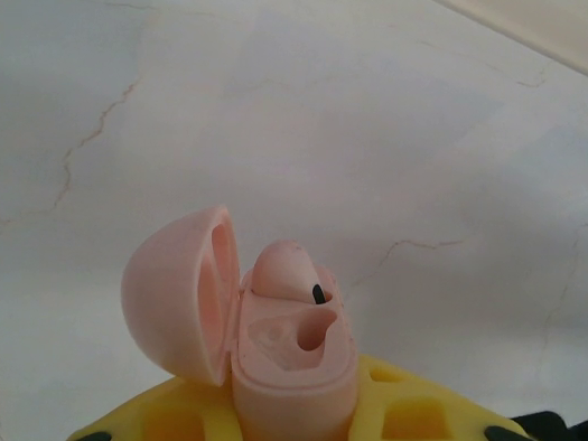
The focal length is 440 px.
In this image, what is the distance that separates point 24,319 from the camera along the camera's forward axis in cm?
20.5

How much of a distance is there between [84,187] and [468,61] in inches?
15.67

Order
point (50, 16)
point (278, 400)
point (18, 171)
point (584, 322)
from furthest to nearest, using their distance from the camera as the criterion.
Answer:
1. point (584, 322)
2. point (50, 16)
3. point (18, 171)
4. point (278, 400)

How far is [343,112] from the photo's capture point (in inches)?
13.74

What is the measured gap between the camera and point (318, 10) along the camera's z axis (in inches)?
15.00

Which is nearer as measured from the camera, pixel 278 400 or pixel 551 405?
pixel 278 400

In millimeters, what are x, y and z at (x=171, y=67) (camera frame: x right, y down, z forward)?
(-82, -102, 293)

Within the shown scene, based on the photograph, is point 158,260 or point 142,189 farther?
point 142,189

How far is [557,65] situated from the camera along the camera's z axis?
0.543 metres

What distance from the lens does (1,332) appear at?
7.85 inches

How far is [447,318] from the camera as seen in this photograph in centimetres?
32.0

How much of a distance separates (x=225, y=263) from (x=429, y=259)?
27.1 cm

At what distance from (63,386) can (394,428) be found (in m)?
0.187

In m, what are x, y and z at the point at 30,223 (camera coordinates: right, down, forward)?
(-0.134, 0.001, 0.221)

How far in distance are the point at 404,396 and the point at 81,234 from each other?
0.207 meters

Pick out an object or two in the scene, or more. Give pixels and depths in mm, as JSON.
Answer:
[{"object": "charging case", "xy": [290, 381], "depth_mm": 63}, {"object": "seated earbud", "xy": [286, 269], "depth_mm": 85}]

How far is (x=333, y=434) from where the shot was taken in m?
0.066

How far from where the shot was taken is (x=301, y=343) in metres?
0.080
